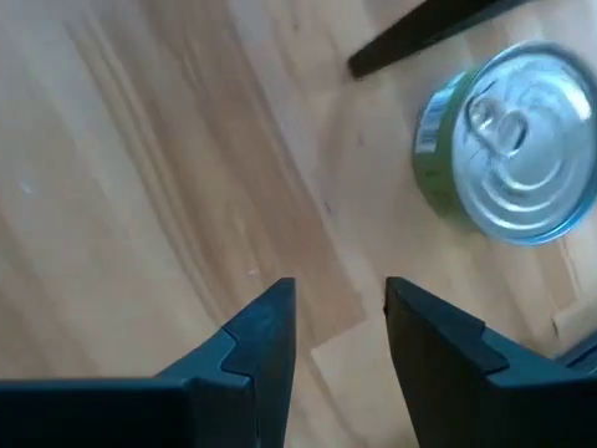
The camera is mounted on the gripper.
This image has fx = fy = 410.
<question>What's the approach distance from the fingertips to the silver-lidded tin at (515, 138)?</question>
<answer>approximately 7.5 centimeters</answer>
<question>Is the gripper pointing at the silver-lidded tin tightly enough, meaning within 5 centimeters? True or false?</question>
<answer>false</answer>
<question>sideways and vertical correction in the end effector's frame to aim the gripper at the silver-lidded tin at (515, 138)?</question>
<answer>7.6 centimeters to the right / 3.0 centimeters up</answer>
